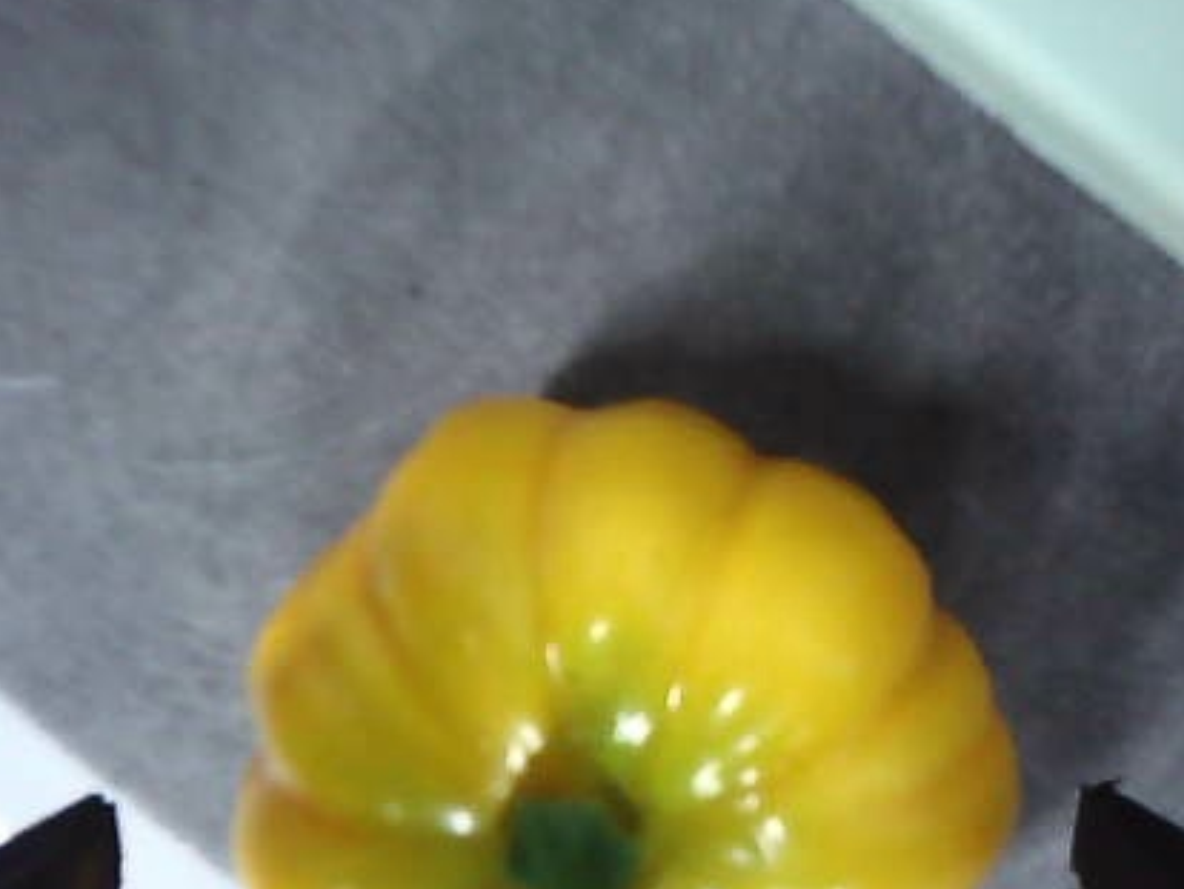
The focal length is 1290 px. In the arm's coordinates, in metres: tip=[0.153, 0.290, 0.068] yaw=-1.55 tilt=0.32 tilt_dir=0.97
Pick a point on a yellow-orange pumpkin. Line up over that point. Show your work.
Yellow-orange pumpkin: at (633, 790)
Spot straight below the gripper: (605, 834)
Gap right in the picture ≈ 0.003 m
Gap up in the picture ≈ 0.005 m
Picture right, in the arm's axes = (cos(yaw), sin(yaw)) = (cos(-1.55), sin(-1.55)) = (0.021, -1.000)
Picture up, in the arm's axes = (-sin(yaw), cos(yaw)) = (1.000, 0.021)
Move = gap right × picture right + gap up × picture up = 0.003 × (0.021, -1.000) + 0.005 × (1.000, 0.021) = (0.005, -0.003) m
Goal = tip + move = (0.153, 0.290) + (0.005, -0.003) = (0.158, 0.287) m
Distance to move = √(0.005² + (-0.003)²) = 0.006 m
Lined up before moving (within 0.02 m)? 0.006 < 0.02, so yes
